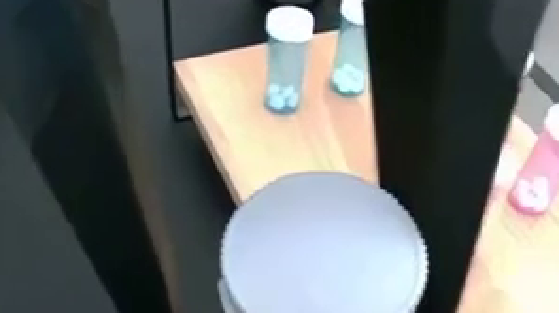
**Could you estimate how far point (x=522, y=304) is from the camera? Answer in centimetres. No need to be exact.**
30 centimetres

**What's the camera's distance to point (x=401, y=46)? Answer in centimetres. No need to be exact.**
8 centimetres

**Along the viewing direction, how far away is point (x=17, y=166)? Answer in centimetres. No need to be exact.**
40 centimetres

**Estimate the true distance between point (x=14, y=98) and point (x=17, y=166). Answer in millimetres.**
353 millimetres

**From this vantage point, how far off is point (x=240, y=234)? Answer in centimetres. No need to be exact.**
9 centimetres

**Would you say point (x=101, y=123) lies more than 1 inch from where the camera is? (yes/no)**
yes

